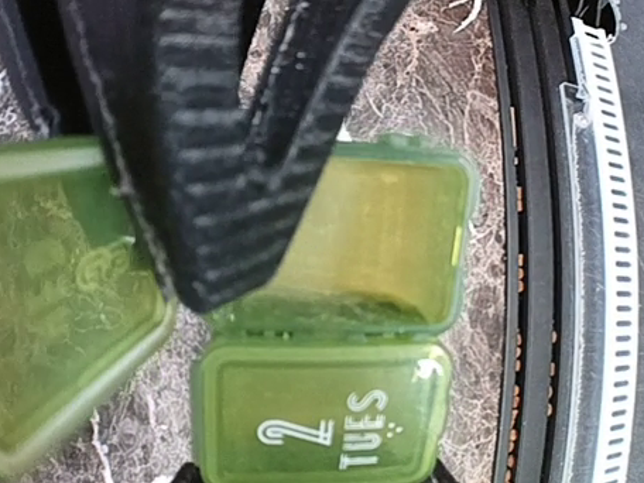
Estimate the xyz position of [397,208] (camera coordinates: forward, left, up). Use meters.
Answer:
(0.070, -0.011, 0.005)

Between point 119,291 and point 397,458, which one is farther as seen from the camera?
point 397,458

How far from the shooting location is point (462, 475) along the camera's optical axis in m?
0.266

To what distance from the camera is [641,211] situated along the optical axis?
327 millimetres

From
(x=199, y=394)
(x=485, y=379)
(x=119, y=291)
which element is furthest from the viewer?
(x=485, y=379)

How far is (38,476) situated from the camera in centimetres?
21.4

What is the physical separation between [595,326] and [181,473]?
30.8 centimetres

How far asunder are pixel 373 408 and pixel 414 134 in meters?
0.243

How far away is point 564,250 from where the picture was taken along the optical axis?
0.995 feet

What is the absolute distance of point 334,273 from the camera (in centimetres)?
7.1

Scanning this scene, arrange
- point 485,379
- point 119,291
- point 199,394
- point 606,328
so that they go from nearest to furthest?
point 119,291 → point 199,394 → point 485,379 → point 606,328

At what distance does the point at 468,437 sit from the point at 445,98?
21.5 cm

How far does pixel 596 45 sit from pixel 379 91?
21.9cm

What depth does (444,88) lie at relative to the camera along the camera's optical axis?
0.305m

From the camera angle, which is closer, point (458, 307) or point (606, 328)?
point (458, 307)

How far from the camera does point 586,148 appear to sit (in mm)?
322

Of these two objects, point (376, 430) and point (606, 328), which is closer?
point (376, 430)

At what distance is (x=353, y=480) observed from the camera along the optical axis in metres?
0.075

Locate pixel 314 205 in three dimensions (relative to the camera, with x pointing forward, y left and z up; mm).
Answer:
(68, 1, 5)

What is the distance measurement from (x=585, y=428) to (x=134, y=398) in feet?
0.954

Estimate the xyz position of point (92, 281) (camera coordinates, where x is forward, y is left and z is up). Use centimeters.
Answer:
(4.6, 2.4, -0.4)

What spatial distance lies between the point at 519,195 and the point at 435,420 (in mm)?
264

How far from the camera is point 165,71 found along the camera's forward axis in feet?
0.122
